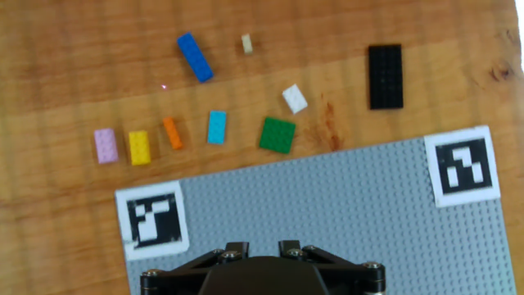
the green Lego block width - 1.2 in.
